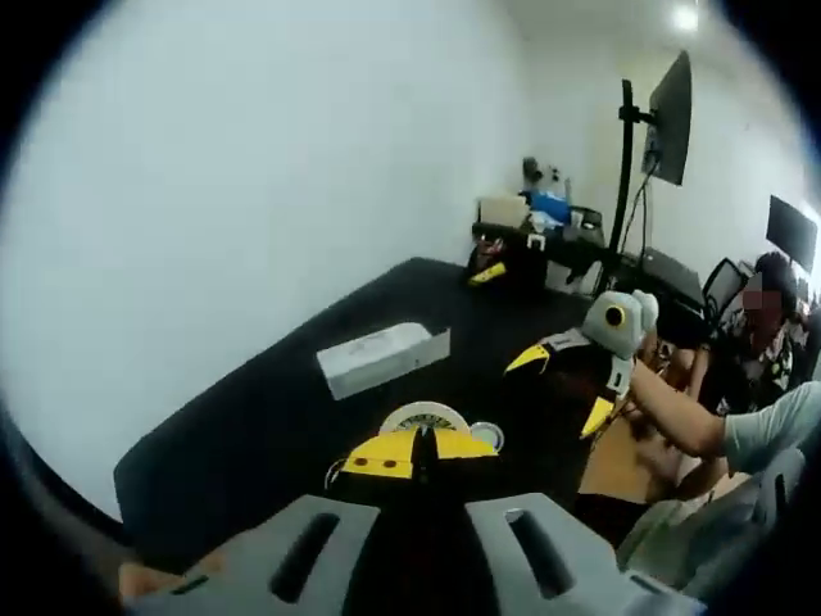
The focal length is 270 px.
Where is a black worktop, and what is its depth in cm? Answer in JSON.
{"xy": [257, 424], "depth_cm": 40.0}
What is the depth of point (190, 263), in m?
0.384
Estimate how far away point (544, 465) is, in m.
0.319
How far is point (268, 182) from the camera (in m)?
0.477
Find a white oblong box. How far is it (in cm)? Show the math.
Position in the image: (382, 358)
Edge pixels: (324, 377), (449, 333)
Span in pixels = √((449 − 324)² + (377 − 333)²) = 133 px
Physical span ≈ 23.8 cm
Depth = focal length × physical span ÷ span in pixels = 270 × 23.8 ÷ 133 = 48.3 cm
